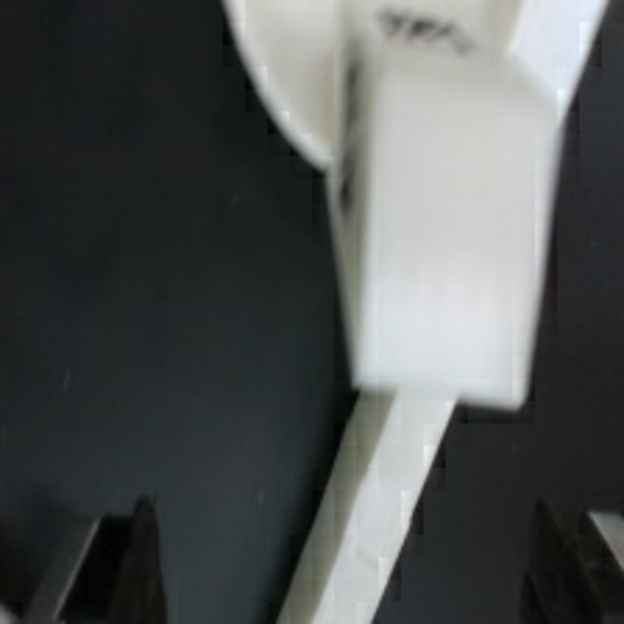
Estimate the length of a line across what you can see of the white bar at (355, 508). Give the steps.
Actual size: about 3.7 cm
Endpoints: (324, 497), (407, 528)
Size in the image = sqrt((407 - 324)^2 + (528 - 497)^2) = 89 px
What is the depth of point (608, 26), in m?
0.171
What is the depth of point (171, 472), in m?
0.185
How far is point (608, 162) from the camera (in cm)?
18.0
